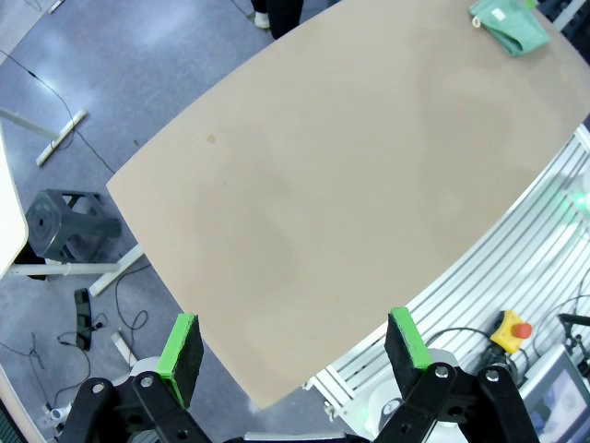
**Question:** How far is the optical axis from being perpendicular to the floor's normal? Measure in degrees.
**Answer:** 81

